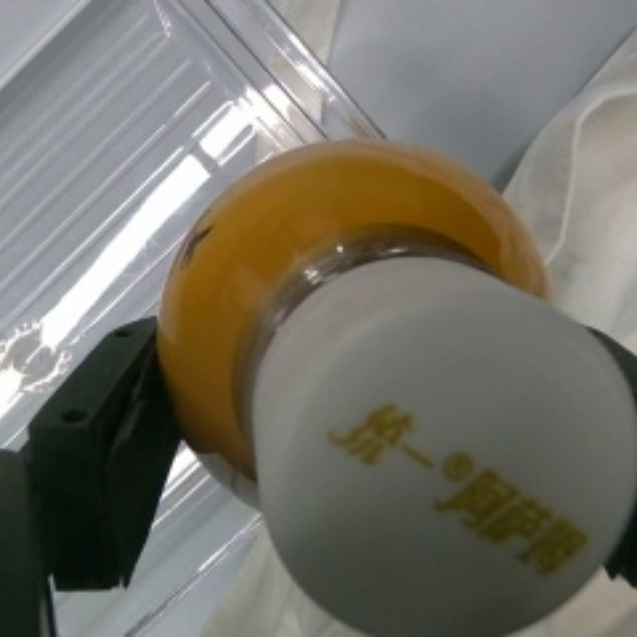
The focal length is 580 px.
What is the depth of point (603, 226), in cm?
15.2
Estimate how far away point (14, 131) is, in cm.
20.3
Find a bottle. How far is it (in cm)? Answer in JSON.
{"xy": [404, 404], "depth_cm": 5.3}
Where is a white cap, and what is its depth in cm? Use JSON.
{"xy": [444, 418], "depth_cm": 5.3}
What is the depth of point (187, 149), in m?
0.208
